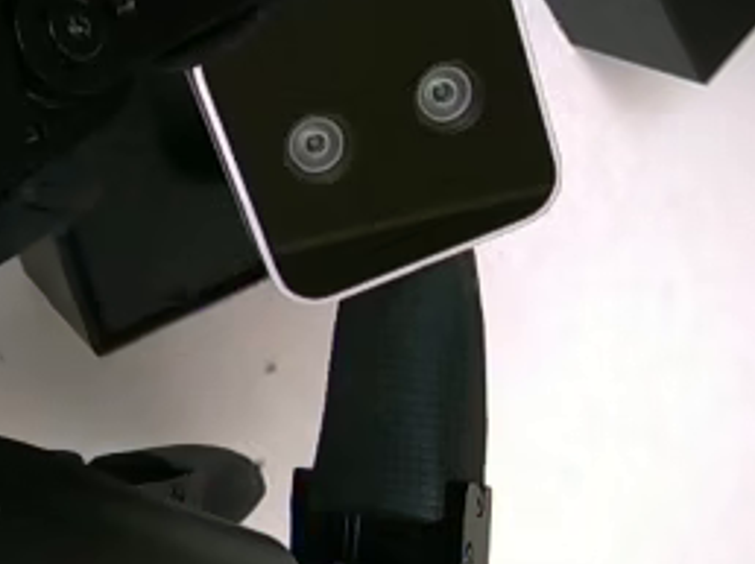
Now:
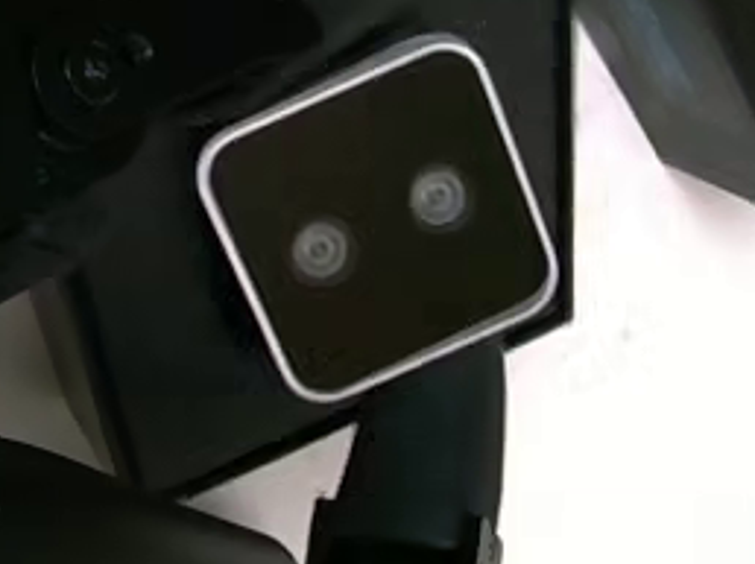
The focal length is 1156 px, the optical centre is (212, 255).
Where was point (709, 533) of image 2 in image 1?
[638, 411]
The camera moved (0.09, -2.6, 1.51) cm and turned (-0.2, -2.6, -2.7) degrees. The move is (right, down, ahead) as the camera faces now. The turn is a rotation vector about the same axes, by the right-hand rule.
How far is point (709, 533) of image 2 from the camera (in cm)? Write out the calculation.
In image 1: (638, 411)
Lens distortion: small
With the camera's turn undone = (638, 411) rotated by (0.2, 2.6, 2.7) degrees = (690, 431)
Shift in y = 431 - 533 = -102 px
Pixels from centre = 431 - 255 = 176 px
Depth = (focal length × move down - pixels from centre × move ahead) / shift = (1156 × (-2.6) - 176 × 1.51) / (-102) = (-3005.6 - 265.76) / (-102) = -3271.36 / (-102) = 32.1 cm
